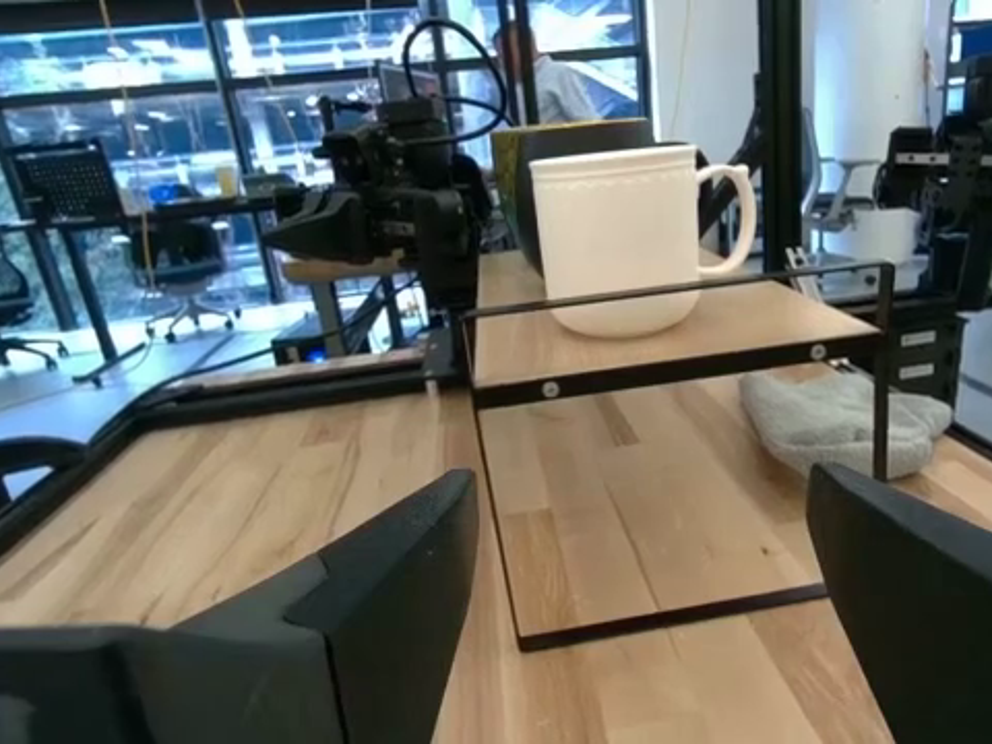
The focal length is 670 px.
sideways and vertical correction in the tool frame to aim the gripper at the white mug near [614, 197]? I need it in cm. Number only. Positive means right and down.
[0.8, -2.7]
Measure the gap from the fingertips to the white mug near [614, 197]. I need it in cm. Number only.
24.7
